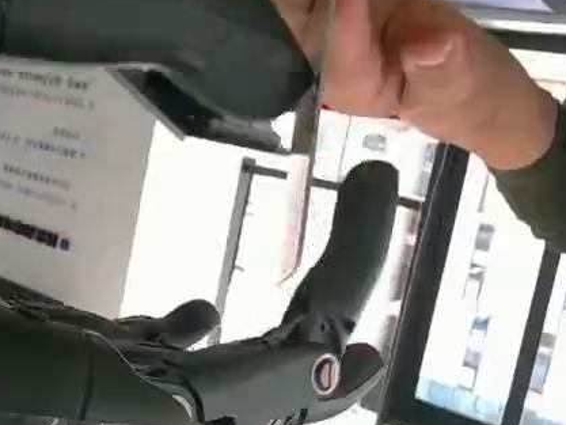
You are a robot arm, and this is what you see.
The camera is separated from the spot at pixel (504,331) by 3.38 meters.
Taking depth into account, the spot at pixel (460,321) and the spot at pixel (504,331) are 0.25 meters apart.
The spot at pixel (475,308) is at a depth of 3.46 meters.
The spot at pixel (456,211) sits 3.51 meters from the camera.
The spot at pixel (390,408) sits 3.62 meters from the camera.
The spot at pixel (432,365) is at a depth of 3.56 meters.
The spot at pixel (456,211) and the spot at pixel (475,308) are 0.59 meters apart.
